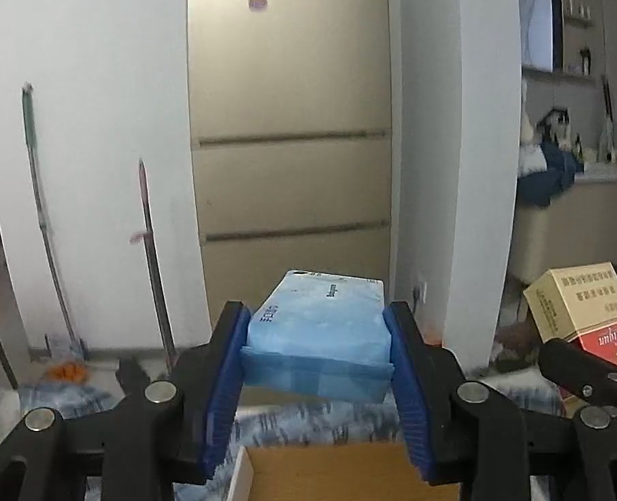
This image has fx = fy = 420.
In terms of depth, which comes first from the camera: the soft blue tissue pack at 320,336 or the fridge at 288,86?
The soft blue tissue pack
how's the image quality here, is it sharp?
it's a bit soft and grainy, with fairly dim indoor lighting.
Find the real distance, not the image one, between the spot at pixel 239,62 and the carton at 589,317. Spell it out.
Ninety-six centimetres
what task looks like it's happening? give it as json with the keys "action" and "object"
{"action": "holding up in the gripper", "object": "light blue pack"}
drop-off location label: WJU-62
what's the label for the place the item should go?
it's WJU-62
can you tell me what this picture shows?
a gripper with blue-lined fingers is holding a light blue pack in a room with a tall beige fridge-like cabinet, some poles against the wall and a box off to the right.
